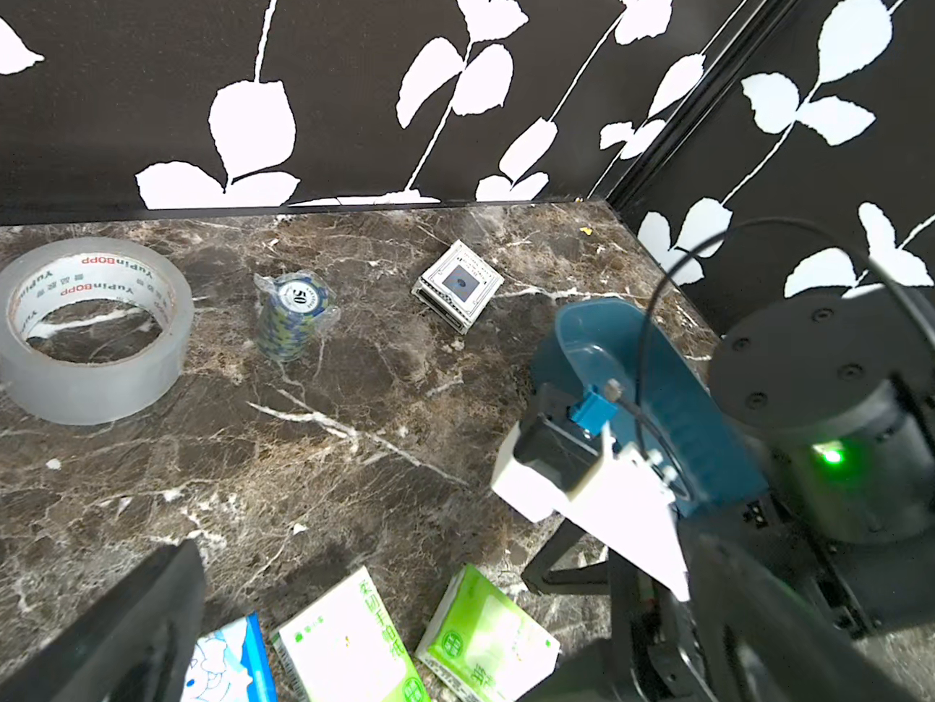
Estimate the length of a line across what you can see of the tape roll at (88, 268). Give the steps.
Actual span ≈ 10.6 cm
Opposite edges: (70, 240), (115, 419)
Span in pixels = sqrt((115 - 70)^2 + (419 - 240)^2) = 185 px
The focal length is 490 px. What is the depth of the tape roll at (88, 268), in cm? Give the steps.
Distance = focal length * actual span / span in pixels = 490 * 10.6 / 185 = 28.1 cm
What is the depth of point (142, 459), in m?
0.28
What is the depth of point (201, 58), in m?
0.36
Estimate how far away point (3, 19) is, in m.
0.28
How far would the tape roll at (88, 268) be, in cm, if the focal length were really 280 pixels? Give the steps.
Distance = focal length * actual span / span in pixels = 280 * 10.6 / 185 = 16.0 cm
